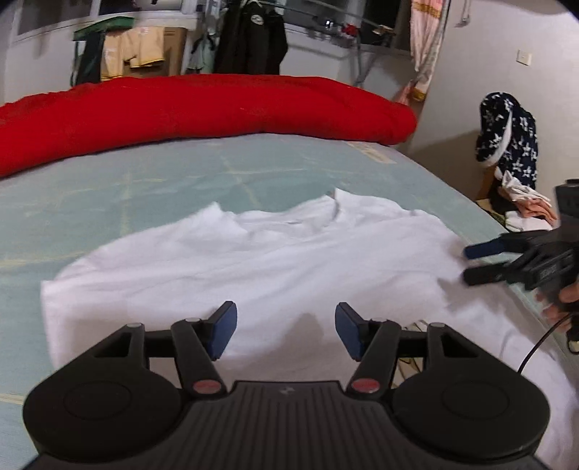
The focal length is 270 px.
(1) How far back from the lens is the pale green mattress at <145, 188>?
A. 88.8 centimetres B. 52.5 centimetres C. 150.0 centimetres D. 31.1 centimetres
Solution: D. 31.1 centimetres
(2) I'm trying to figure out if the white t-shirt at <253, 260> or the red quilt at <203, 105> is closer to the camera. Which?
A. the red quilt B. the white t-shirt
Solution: B. the white t-shirt
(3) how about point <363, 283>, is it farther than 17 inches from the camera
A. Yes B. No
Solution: B. No
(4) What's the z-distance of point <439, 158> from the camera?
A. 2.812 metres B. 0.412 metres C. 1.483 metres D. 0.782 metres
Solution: C. 1.483 metres
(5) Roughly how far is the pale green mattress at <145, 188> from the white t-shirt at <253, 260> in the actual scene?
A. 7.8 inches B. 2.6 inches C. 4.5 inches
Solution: A. 7.8 inches
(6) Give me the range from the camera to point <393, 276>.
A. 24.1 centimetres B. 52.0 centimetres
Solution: A. 24.1 centimetres
